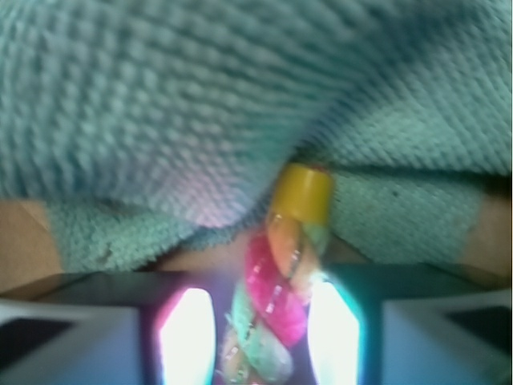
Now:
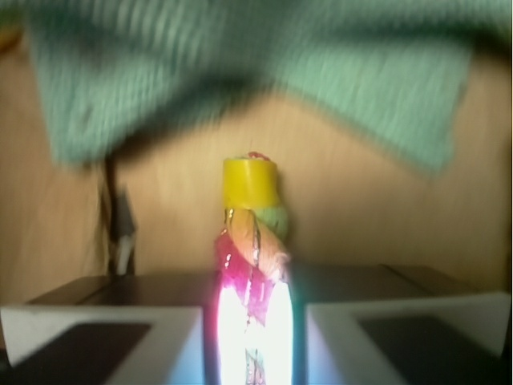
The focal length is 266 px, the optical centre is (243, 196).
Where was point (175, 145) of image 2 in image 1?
[193, 261]
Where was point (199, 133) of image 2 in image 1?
[218, 251]
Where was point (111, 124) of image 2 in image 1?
[129, 259]
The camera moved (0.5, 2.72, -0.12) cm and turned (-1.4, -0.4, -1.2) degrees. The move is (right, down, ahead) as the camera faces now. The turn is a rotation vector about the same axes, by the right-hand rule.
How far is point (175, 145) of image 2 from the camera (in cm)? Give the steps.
Same point in image 1: (193, 261)
Lens distortion: small
Corrected for the turn = (193, 261) rotated by (1.4, 0.4, 1.2) degrees = (194, 253)
Disparity in y = 253 - 145 = 108 px
Pixels from centre = 253 - 196 = 57 px
Depth = (focal length · move down - pixels from centre · move ahead) / disparity = (266 · 2.72 - 57 · (-0.12)) / 108 = (723.52 - (-6.84)) / 108 = 730.36 / 108 = 6.8 cm
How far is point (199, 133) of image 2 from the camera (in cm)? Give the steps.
Same point in image 1: (218, 251)
Lens distortion: small
Corrected for the turn = (218, 251) rotated by (1.4, 0.4, 1.2) degrees = (219, 244)
Disparity in y = 244 - 133 = 111 px
Pixels from centre = 244 - 196 = 48 px
Depth = (focal length · move down - pixels from centre · move ahead) / disparity = (266 · 2.72 - 48 · (-0.12)) / 111 = (723.52 - (-5.76)) / 111 = 729.28 / 111 = 6.6 cm
